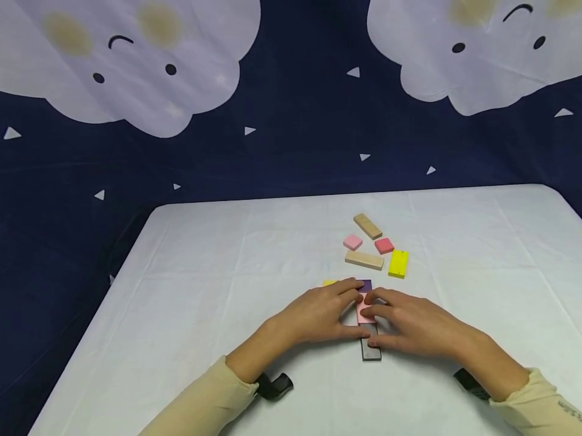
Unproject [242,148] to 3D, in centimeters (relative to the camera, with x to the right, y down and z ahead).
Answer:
(-10.5, -17.0, 63.6)

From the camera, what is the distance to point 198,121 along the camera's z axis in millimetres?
583

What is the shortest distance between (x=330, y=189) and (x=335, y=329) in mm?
409

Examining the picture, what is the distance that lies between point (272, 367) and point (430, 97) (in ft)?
1.902

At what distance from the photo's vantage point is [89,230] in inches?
26.27

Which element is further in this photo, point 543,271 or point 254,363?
point 543,271

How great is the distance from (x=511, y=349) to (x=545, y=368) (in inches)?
1.82

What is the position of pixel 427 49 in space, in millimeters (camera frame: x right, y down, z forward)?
(221, -301, 446)

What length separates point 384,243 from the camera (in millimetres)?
592

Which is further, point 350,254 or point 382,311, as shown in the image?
point 350,254

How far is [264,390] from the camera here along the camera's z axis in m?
0.416

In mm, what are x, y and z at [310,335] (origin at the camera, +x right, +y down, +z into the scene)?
(29, 195, 426)

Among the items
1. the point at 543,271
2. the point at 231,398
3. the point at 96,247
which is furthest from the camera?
the point at 96,247

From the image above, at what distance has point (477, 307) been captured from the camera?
473 mm

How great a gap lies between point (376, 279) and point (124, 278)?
20.77 inches

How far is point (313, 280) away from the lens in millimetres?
567

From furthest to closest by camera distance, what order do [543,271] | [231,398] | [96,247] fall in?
[96,247] → [543,271] → [231,398]

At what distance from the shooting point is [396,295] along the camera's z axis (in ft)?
1.449

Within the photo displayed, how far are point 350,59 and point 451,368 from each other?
58.1 centimetres

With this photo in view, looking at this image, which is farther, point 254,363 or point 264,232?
point 264,232

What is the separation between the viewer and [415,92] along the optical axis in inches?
19.24

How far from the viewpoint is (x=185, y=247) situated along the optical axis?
0.671 m

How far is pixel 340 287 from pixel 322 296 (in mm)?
42
